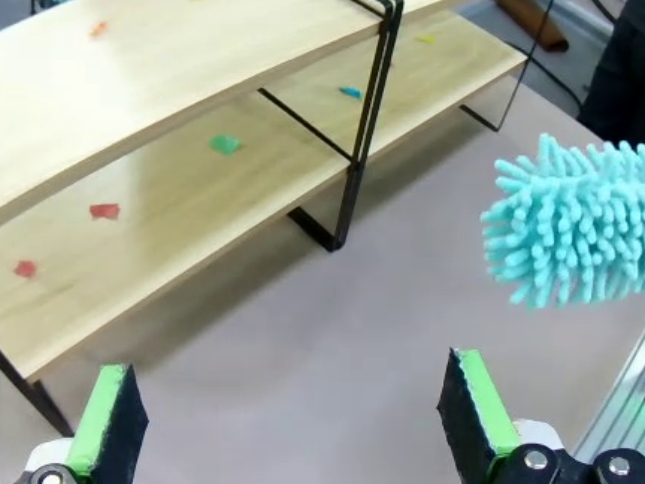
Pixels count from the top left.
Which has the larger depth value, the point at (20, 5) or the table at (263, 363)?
The farther one is the point at (20, 5).
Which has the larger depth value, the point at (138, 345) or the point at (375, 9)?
The farther one is the point at (138, 345).
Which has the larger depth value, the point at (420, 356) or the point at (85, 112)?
The farther one is the point at (420, 356).
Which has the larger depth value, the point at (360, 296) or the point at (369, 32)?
The farther one is the point at (360, 296).
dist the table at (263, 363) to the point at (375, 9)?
It's about 39.3 centimeters.
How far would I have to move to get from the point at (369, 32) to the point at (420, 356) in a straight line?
37.8 centimeters or so.
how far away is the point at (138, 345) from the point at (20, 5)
About 268.6 centimeters apart.
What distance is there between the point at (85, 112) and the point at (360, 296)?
They're about 42.8 centimeters apart.
